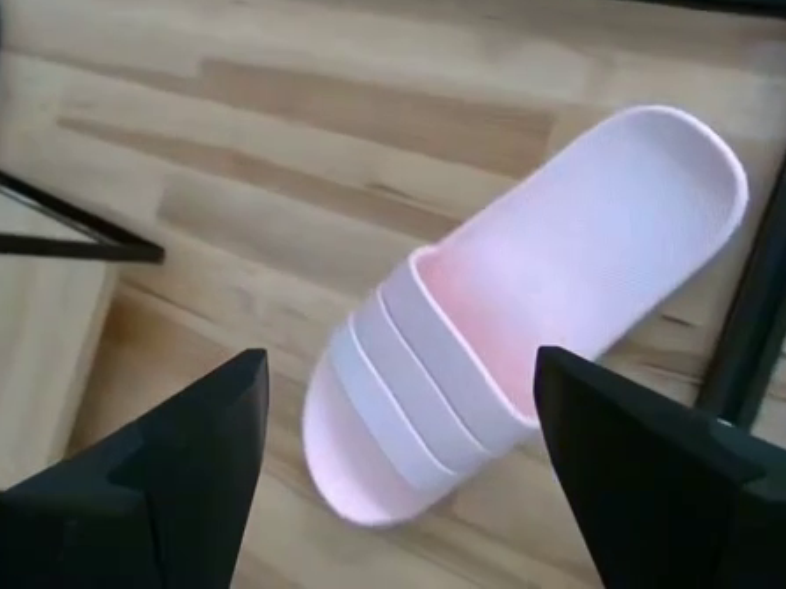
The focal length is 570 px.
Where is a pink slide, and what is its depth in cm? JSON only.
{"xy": [519, 317], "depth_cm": 27.5}
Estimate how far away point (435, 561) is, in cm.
31.2
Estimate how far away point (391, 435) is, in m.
0.27
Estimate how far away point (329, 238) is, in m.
0.34
